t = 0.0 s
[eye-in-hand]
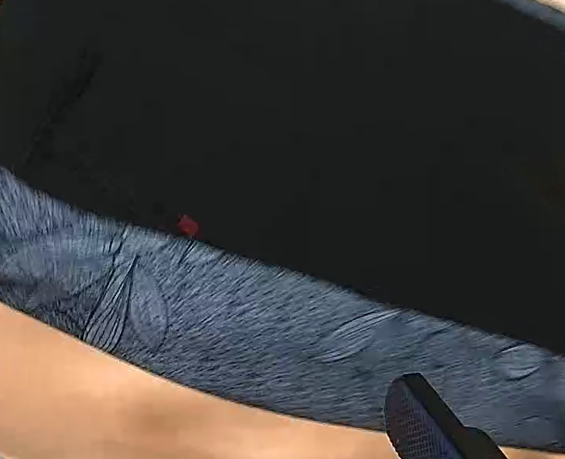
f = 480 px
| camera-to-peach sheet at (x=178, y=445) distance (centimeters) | 23.5 |
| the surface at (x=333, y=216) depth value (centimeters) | 25.6 |
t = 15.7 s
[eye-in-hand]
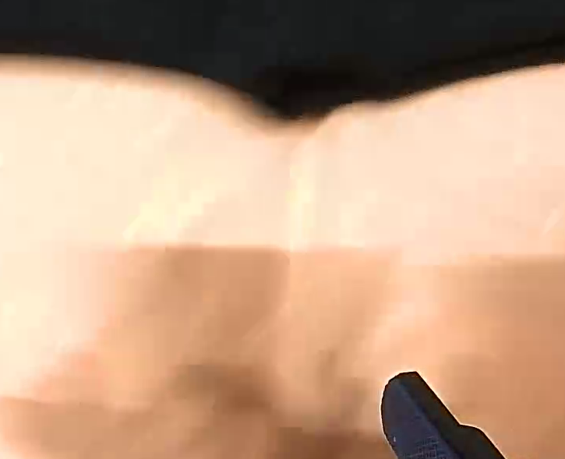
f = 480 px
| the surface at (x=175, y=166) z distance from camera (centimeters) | 17.1 |
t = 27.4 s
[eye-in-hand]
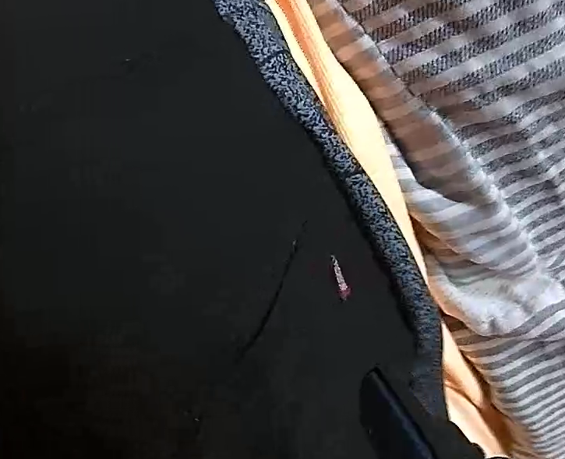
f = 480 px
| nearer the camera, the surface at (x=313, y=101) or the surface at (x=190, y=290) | surface at (x=190, y=290) |
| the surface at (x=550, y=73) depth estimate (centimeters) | 20.5 |
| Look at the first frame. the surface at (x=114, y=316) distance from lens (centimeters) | 22.3 |
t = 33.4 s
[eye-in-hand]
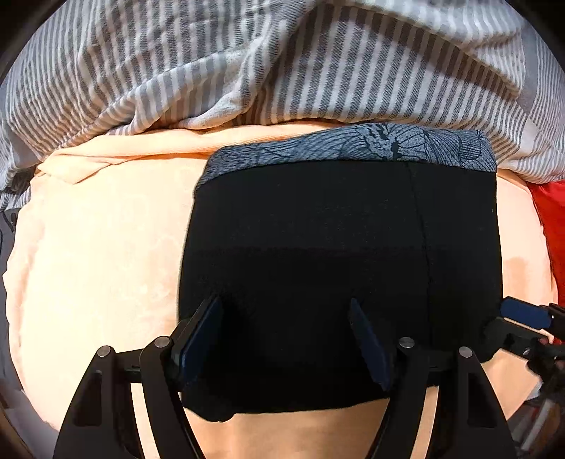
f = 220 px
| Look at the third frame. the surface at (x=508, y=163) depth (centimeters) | 24.7 |
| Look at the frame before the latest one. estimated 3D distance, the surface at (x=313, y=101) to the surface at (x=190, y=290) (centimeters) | 9.6 |
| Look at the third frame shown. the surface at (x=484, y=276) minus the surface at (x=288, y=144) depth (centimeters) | 12.8 |
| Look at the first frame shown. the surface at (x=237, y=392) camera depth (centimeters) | 24.1 |
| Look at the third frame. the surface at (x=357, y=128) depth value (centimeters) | 23.9 |
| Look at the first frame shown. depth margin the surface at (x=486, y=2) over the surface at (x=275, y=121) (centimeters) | 7.0 |
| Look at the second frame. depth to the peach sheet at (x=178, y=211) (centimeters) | 17.1 |
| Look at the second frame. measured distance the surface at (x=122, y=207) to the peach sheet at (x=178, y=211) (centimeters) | 2.1 |
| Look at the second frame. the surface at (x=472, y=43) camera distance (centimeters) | 16.6 |
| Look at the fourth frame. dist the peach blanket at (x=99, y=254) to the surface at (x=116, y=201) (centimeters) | 6.7 |
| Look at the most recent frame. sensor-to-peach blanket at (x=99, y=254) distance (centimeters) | 18.2 |
